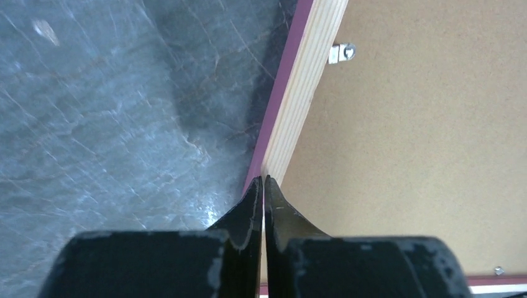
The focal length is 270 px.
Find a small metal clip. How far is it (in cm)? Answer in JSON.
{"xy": [343, 51], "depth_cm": 13.4}
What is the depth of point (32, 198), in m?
0.15
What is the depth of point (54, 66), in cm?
12.0
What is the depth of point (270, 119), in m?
0.15
